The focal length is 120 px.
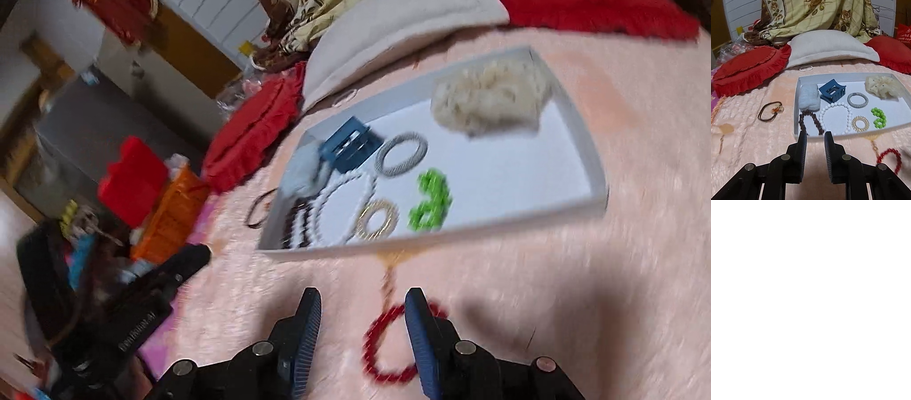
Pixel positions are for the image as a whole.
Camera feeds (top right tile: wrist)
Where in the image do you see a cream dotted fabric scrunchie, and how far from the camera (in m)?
(883,87), 0.280 m

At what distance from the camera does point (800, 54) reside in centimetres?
43.9

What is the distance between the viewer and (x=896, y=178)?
0.047 metres

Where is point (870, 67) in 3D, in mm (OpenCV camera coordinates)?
(243, -138, 437)

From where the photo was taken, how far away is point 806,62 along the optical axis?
446mm

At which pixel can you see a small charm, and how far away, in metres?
(777, 109), 0.309 metres

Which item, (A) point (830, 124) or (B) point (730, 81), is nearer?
(A) point (830, 124)

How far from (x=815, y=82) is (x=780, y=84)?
115 mm

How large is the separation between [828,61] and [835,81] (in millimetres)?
203

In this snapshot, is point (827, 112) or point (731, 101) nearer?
point (827, 112)

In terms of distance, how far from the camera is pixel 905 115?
0.828 ft

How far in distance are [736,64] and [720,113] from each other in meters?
0.202

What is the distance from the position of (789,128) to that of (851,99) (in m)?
0.180

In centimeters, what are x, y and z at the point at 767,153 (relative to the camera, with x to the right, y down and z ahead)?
(-9.5, 11.3, 22.2)

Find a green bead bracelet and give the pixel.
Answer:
[879, 118]

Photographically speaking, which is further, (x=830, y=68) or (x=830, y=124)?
(x=830, y=68)

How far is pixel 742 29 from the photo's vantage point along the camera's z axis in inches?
35.24

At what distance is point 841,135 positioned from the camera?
21.2 cm

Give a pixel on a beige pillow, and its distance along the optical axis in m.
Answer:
(831,46), 0.432 m

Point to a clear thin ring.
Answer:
[806, 68]

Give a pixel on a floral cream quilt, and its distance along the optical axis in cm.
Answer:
(816, 6), 73.2 cm

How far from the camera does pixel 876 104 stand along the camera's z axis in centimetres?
29.0

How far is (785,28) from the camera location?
783 mm
